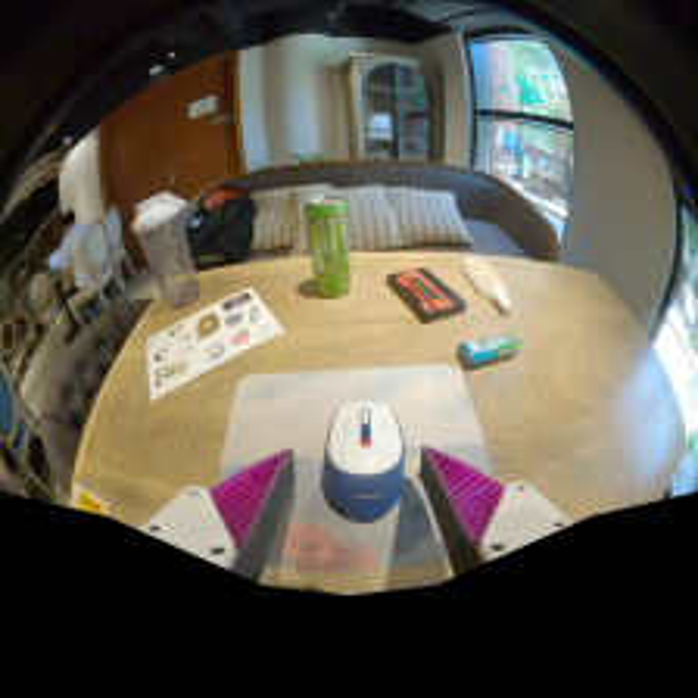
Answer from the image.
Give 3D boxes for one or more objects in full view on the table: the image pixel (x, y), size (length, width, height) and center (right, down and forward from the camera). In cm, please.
- green and blue cylindrical pack: [478, 353], [9.0, 2.9, 2.3], [18.0, 0.4, 31.1] cm

